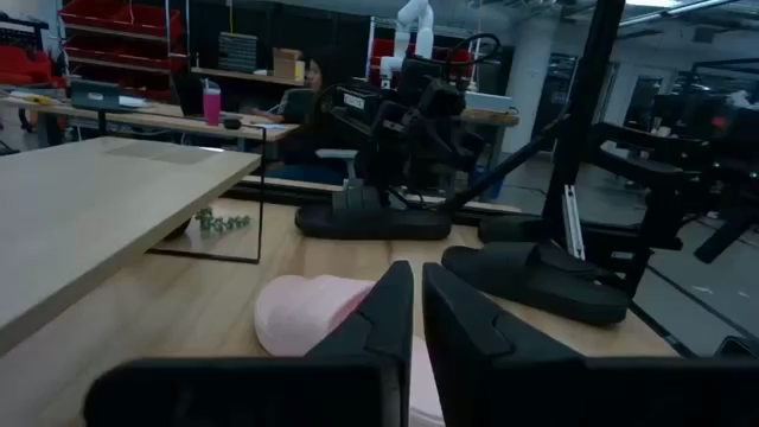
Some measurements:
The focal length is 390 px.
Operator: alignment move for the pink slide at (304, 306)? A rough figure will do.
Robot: 0.08m to the left and 0.15m down.
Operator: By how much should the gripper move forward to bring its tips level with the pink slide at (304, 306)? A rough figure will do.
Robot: 0.22m.
